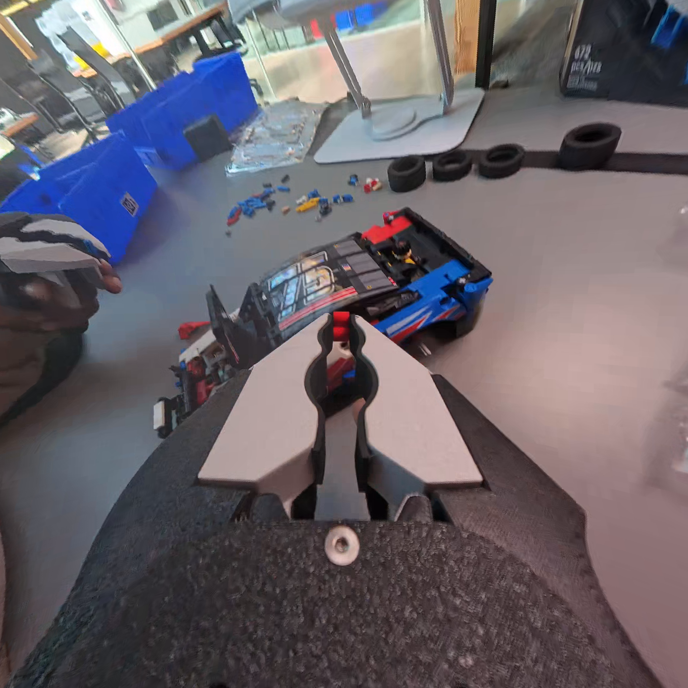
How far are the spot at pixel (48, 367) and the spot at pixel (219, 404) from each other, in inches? About 17.3in.
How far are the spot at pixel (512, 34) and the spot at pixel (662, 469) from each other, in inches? About 130.2in.
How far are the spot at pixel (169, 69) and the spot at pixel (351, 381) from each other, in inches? About 159.7in.
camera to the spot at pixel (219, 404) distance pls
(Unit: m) About 0.083m.
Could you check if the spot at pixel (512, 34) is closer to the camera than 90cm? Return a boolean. False
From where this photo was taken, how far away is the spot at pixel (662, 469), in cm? About 14.7cm.
